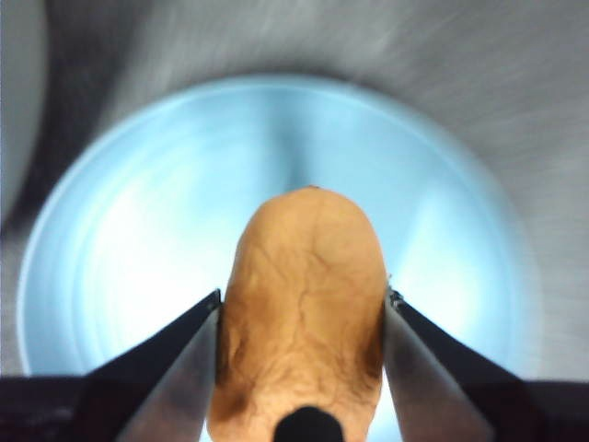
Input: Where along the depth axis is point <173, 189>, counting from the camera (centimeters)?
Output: 16.8
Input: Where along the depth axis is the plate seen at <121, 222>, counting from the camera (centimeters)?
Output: 16.6
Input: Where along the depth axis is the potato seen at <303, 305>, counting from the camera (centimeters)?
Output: 10.3
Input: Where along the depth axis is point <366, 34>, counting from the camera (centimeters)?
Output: 17.4
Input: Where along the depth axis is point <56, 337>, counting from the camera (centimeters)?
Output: 16.4
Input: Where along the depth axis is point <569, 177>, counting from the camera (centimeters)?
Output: 19.2
